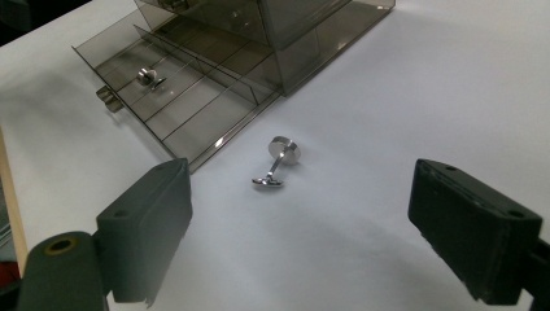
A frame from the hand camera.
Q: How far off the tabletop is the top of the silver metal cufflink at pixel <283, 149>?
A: 0.017 m.
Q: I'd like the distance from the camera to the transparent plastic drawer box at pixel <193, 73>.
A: 0.249 m.
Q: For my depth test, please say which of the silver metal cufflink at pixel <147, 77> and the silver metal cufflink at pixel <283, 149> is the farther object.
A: The silver metal cufflink at pixel <147, 77>.
